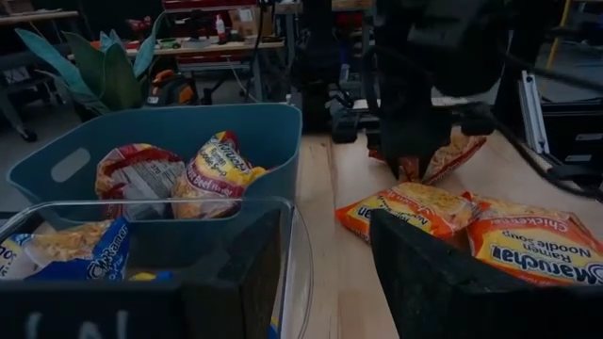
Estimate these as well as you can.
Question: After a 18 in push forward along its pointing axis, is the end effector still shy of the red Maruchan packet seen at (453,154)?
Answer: No

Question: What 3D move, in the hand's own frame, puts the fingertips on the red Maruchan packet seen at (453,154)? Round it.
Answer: Right: 20 cm; down: 7 cm; forward: 31 cm

